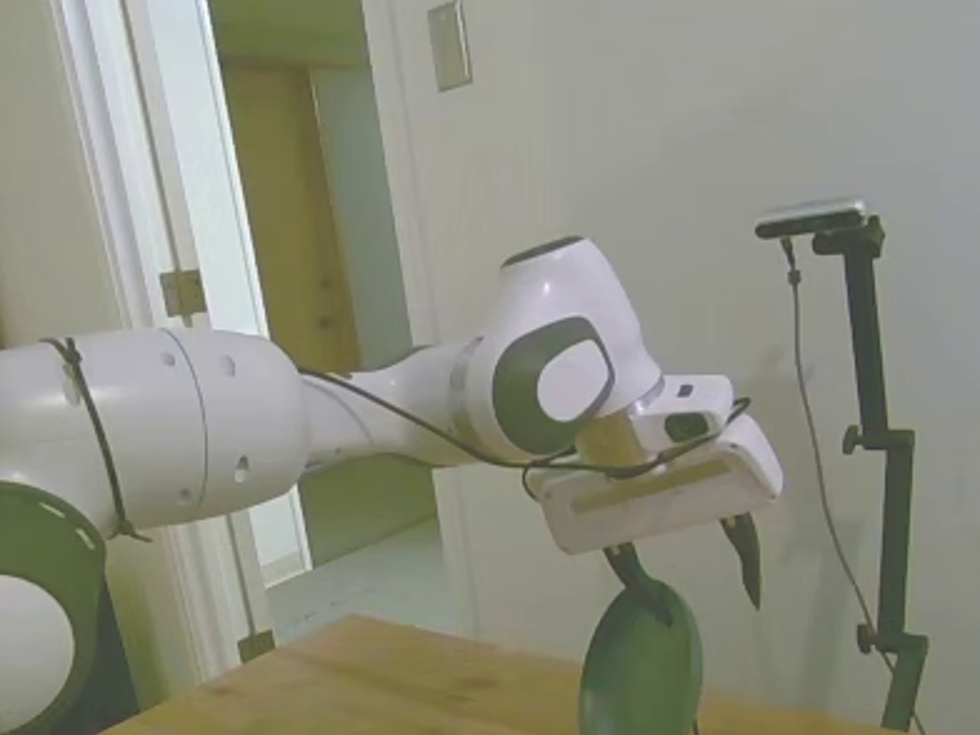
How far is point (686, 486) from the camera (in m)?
0.780
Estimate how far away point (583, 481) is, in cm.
80.9
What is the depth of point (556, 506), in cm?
83.1
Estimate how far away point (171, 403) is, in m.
0.500
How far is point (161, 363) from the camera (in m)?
0.505
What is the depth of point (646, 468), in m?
0.771
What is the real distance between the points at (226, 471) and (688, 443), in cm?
37.0
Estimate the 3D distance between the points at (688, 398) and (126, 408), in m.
0.420
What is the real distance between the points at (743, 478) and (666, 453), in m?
0.062
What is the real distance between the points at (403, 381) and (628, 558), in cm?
25.4
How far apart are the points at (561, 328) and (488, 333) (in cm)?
5.1
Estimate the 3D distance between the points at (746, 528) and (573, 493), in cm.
14.3
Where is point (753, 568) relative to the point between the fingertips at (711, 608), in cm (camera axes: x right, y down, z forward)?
2.4, -3.8, -4.8
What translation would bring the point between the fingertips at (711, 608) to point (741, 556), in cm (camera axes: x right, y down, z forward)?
1.3, -4.8, -5.1
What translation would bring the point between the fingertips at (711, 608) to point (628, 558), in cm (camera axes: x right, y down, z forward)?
-7.4, -4.4, -1.3
